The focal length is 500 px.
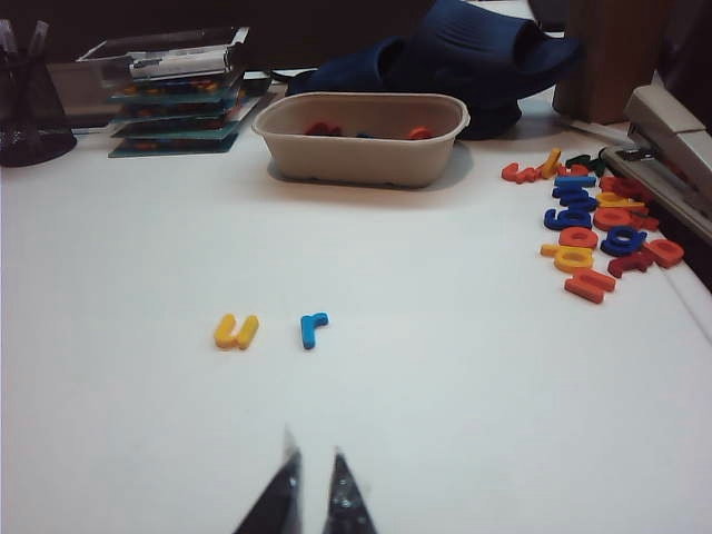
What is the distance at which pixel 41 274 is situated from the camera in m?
0.37

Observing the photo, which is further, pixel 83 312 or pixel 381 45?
pixel 381 45

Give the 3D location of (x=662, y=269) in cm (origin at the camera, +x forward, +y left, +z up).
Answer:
(32.6, -19.3, -0.3)

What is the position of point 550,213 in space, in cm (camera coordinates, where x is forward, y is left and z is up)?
(38.0, -14.0, 3.9)

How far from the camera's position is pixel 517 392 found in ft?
0.84

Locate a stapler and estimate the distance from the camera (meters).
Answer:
(668, 139), 0.375 meters

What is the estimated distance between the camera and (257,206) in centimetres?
43.0

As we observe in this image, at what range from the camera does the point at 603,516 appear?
20.3cm

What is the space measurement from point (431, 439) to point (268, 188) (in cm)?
29.0

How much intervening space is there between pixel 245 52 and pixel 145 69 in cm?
12.0

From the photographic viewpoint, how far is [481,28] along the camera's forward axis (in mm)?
475

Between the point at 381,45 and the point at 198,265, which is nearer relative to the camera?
the point at 198,265

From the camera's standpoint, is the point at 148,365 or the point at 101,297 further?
the point at 101,297

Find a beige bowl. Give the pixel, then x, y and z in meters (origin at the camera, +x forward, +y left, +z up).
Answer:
(358, 139), at (0.407, 0.003, 0.101)

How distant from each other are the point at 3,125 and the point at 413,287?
46.8 centimetres

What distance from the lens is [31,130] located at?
53.0 cm

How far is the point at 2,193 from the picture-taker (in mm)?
487

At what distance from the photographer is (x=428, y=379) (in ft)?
0.87

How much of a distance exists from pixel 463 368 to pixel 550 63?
32.8 cm
